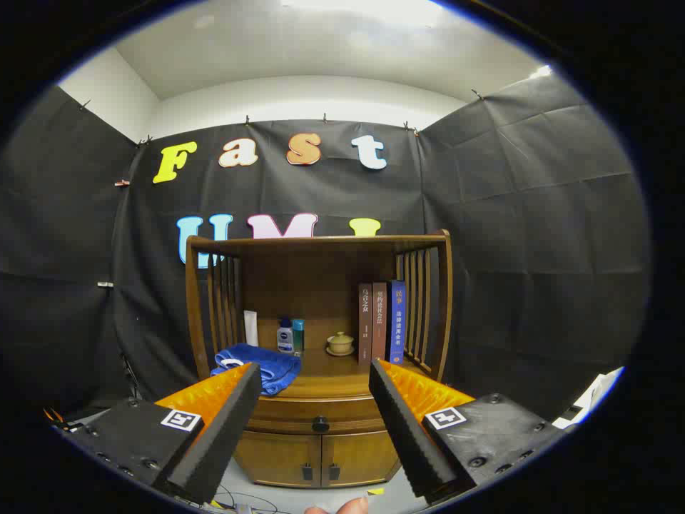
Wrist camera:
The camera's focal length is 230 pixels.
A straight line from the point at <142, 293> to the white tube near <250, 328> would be 817 millimetres long.
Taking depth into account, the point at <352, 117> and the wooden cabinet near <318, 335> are 1476 millimetres apart.
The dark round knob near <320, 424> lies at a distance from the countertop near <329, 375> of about 168 millimetres.
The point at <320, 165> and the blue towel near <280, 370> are 1119 millimetres apart.
